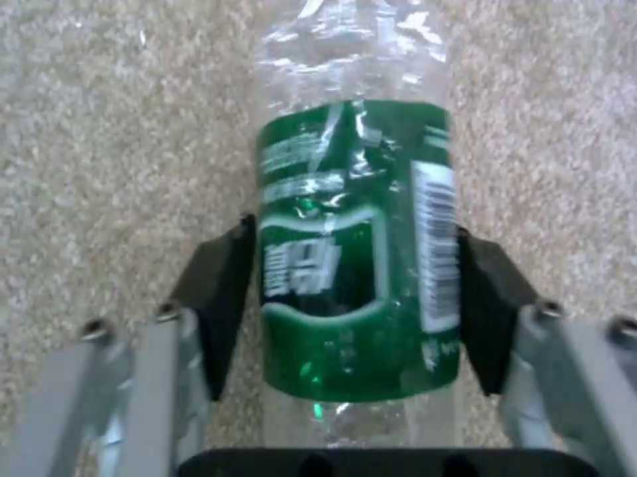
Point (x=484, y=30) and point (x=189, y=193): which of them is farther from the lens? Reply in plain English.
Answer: Of point (x=484, y=30) and point (x=189, y=193), the one with the larger depth is point (x=484, y=30).
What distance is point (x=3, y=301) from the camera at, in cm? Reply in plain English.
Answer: The camera sees point (x=3, y=301) at a depth of 11.2 cm.
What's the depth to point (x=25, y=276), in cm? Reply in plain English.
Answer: Point (x=25, y=276) appears at a camera distance of 11.4 cm.
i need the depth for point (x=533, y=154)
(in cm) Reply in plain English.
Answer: Relative to the camera, point (x=533, y=154) sits at a depth of 16.1 cm.
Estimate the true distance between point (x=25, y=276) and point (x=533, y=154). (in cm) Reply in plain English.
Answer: Straight-line distance, point (x=25, y=276) to point (x=533, y=154): 22.2 cm.
